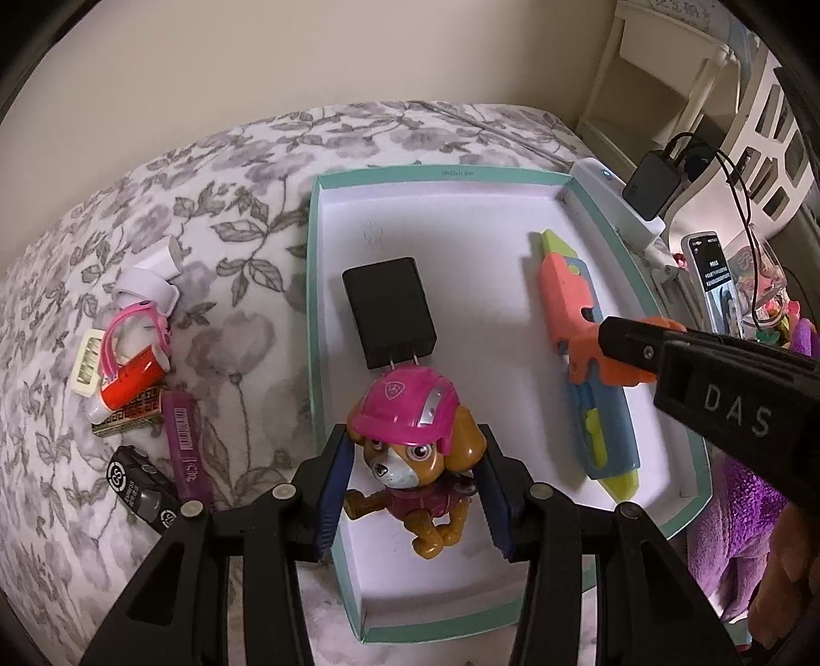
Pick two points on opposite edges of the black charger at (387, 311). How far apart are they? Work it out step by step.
Physical size ≈ 3.8 cm
Edges: (355, 321), (426, 301)
Apparent size = √((426 − 355)² + (321 − 301)²) = 74 px
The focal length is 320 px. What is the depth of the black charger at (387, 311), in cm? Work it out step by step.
Depth = focal length × physical size / apparent size = 320 × 3.8 / 74 = 16.4 cm
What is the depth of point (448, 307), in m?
0.19
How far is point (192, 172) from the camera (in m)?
0.26
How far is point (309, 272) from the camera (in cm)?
17.0
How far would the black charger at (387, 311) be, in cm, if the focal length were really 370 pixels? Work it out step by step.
Depth = focal length × physical size / apparent size = 370 × 3.8 / 74 = 19.0 cm
